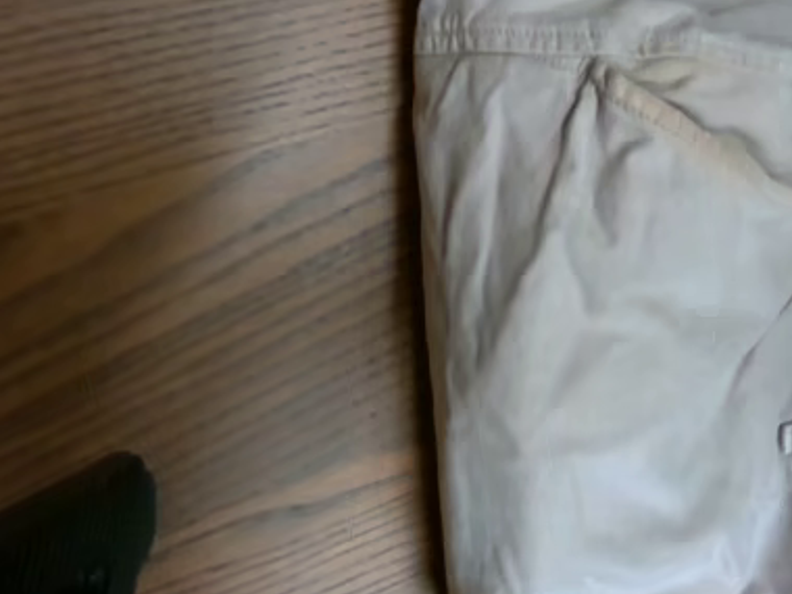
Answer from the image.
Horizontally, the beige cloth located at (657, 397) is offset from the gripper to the right.
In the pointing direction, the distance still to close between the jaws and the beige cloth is thirteen centimetres.
